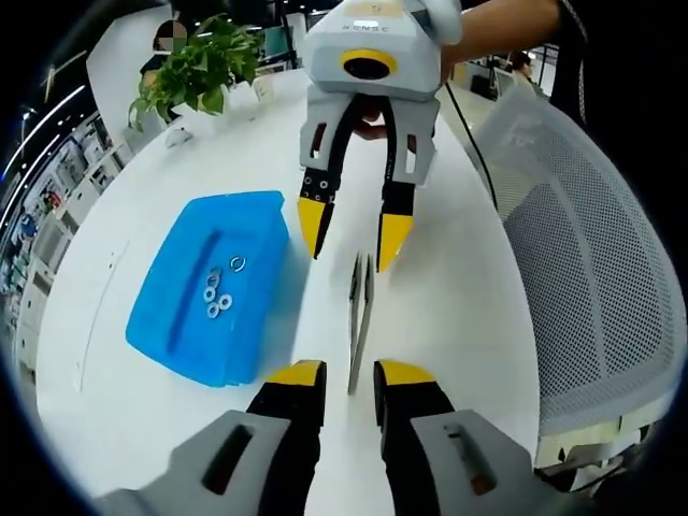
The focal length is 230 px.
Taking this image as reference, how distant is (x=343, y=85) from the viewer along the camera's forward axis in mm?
106

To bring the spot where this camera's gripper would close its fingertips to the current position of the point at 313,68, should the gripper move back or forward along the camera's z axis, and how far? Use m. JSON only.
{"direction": "back", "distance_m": 0.023}

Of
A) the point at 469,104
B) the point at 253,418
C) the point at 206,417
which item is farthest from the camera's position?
the point at 469,104

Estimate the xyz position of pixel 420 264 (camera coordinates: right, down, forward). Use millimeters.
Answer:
(66, 5, 203)

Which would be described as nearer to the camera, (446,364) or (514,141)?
(446,364)

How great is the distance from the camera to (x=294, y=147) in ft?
1.145

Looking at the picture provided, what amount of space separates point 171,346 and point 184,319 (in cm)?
3.2

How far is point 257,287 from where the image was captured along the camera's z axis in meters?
0.162

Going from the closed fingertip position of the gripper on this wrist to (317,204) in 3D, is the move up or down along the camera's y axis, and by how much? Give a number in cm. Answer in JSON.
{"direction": "up", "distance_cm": 9.7}

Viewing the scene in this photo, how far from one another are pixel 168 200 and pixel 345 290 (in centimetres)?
36.7

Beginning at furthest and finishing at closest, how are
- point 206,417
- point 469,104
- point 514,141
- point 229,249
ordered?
1. point 469,104
2. point 514,141
3. point 229,249
4. point 206,417

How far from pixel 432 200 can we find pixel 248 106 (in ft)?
2.312

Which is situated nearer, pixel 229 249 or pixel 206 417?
pixel 206 417

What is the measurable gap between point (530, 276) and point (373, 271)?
0.687ft

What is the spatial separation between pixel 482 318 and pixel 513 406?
8.7 centimetres

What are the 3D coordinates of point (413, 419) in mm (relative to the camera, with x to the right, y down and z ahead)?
(22, 54, 61)

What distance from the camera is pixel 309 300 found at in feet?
0.621

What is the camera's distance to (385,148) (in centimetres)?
32.9

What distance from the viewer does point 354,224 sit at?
0.237 m

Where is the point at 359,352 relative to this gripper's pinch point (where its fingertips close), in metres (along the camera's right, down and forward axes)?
(0.004, 0.012, 0.047)

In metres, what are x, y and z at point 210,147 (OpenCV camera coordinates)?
(-0.323, -0.259, 0.409)

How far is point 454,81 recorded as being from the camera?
3.170 m

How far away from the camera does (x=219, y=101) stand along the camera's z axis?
14.57 inches

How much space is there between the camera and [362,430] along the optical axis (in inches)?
5.01

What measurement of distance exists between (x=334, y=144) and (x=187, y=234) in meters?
0.180

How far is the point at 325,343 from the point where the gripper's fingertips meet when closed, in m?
0.057
